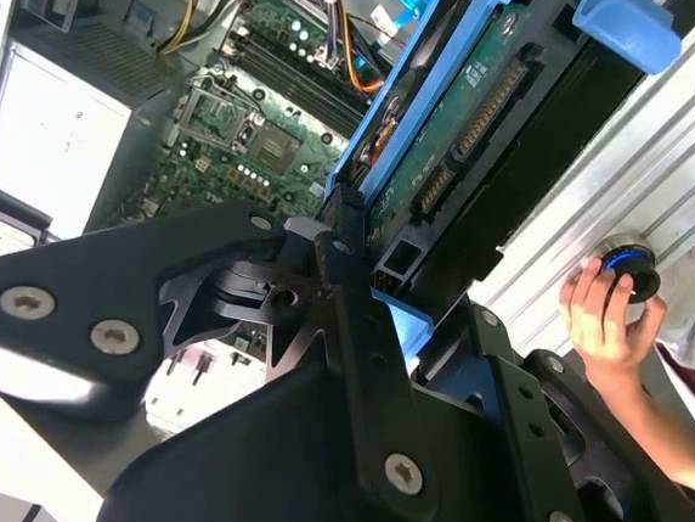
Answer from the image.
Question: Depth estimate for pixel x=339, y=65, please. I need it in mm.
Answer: 423 mm

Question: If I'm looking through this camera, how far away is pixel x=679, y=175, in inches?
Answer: 19.4 in

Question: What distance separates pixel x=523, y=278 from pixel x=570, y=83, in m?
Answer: 0.500 m

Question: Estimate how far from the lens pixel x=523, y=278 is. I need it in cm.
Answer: 56.7 cm

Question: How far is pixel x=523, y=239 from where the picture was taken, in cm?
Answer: 54.1 cm

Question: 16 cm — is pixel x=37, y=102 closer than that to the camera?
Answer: no

